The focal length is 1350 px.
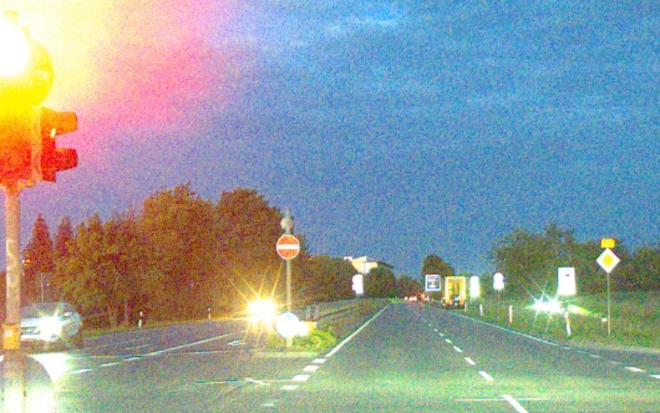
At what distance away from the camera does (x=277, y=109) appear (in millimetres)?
35041

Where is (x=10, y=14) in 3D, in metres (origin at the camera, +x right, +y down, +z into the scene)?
(-2.49, -1.42, 10.86)

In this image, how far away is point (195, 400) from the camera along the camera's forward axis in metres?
20.3

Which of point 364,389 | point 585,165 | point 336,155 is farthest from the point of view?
point 585,165

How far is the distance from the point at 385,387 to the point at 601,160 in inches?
947

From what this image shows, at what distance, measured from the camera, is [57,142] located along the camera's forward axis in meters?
11.0

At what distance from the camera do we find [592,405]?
1941cm

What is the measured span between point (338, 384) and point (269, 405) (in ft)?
15.5

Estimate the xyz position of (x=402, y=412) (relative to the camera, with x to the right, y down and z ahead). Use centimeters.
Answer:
(98, 265, 1812)

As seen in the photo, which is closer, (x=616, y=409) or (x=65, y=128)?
(x=65, y=128)

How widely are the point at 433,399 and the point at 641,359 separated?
46.4 ft

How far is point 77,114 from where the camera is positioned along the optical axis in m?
11.0

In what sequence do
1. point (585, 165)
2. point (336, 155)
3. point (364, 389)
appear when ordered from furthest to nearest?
1. point (585, 165)
2. point (336, 155)
3. point (364, 389)

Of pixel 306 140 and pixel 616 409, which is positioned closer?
pixel 616 409

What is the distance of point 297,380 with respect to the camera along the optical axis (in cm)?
2516

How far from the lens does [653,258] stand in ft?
148

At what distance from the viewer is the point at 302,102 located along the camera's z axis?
115 feet

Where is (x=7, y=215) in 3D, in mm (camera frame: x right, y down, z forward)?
(-2508, 69, 10730)

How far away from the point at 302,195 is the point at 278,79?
2892 millimetres

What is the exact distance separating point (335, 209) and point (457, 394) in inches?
566

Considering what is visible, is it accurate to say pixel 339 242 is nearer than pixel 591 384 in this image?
No

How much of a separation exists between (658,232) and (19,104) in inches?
1459

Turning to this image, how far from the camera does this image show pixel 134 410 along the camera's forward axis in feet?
61.8
